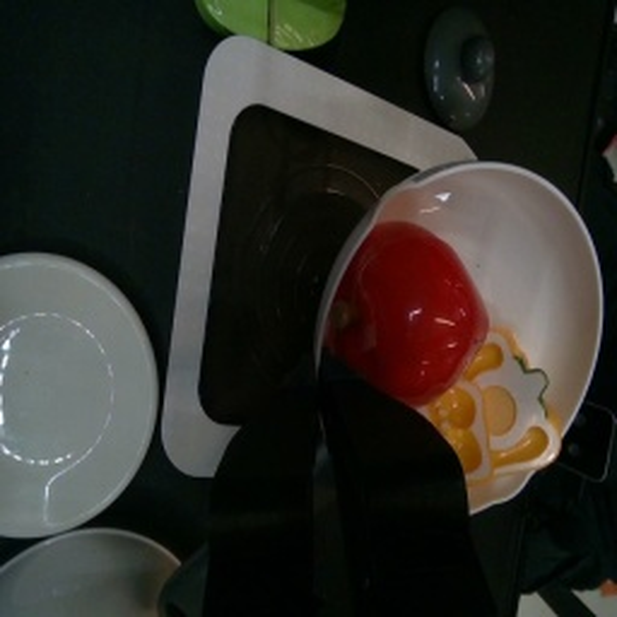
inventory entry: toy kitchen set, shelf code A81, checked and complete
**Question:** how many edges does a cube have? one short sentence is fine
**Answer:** a cube has twelve edges.

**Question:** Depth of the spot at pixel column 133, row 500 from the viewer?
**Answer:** 7.5 inches.

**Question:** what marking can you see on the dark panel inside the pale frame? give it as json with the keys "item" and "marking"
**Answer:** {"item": "dark panel", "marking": "concentric rings"}

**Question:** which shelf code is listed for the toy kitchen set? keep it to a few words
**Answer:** shelf code A81

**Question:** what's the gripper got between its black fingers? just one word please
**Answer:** bowl

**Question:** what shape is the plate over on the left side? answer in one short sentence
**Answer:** the plate on the left is round.

